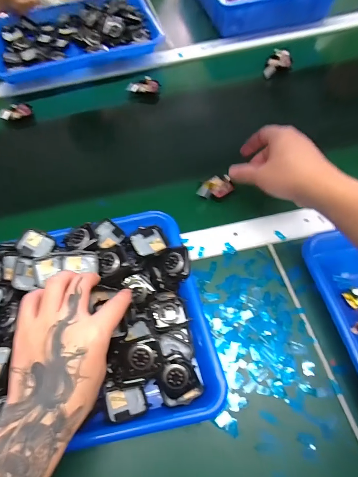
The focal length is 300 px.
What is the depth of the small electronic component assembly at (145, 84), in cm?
54.7
